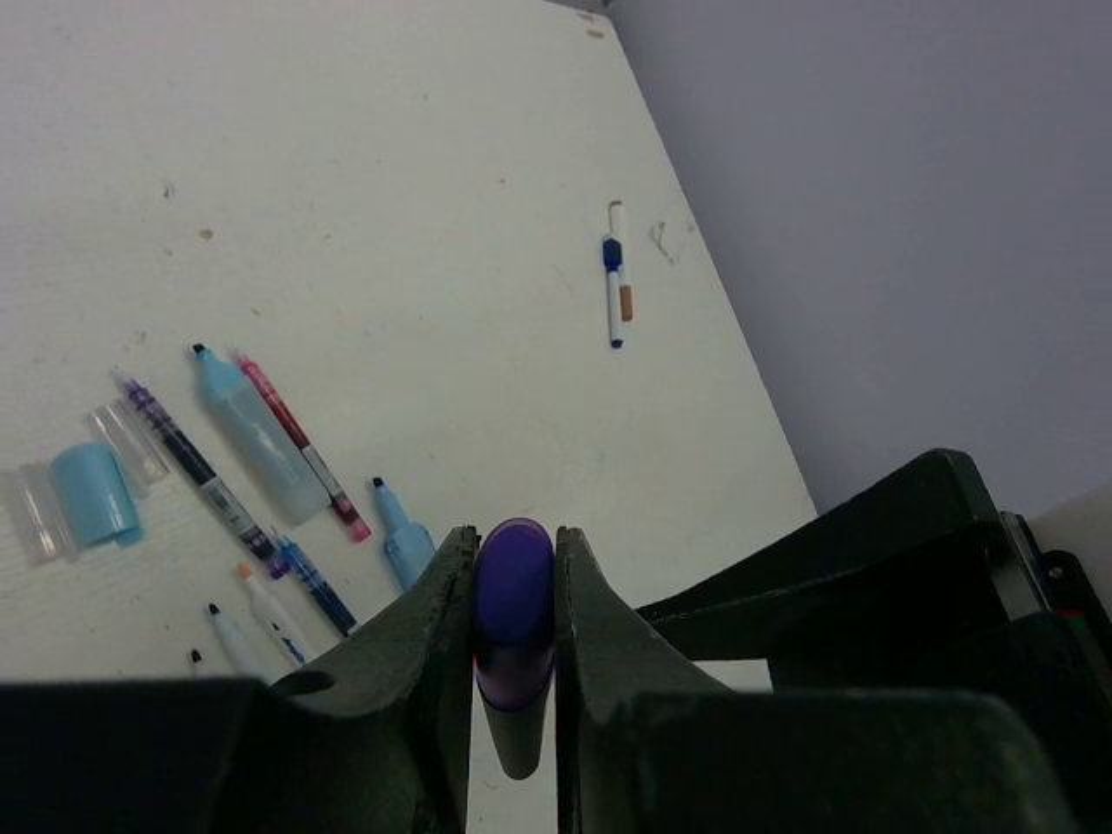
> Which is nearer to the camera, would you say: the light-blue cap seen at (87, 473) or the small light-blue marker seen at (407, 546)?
light-blue cap
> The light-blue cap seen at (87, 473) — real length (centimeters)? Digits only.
4
